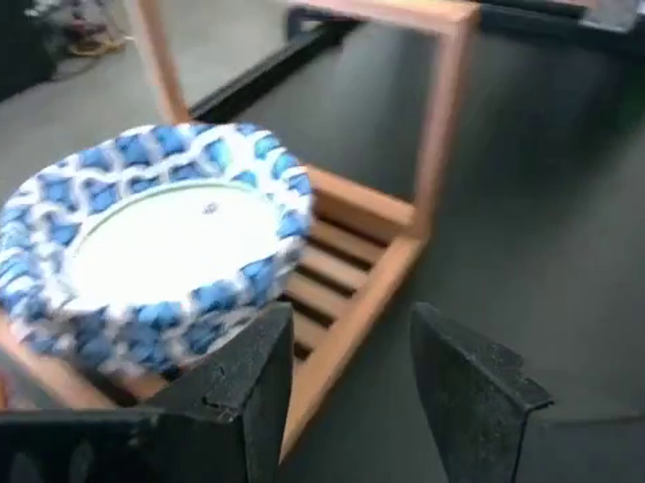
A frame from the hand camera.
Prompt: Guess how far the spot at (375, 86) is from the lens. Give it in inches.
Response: approximately 19.4 inches

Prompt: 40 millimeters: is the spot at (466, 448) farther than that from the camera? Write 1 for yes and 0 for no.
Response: 1

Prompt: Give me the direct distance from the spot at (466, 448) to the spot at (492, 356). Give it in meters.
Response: approximately 0.017 meters

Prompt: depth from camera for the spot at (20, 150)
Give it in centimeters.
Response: approximately 192.5 centimeters

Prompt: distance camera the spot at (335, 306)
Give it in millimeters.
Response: approximately 286 millimeters

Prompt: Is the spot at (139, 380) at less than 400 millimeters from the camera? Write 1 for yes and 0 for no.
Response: 1

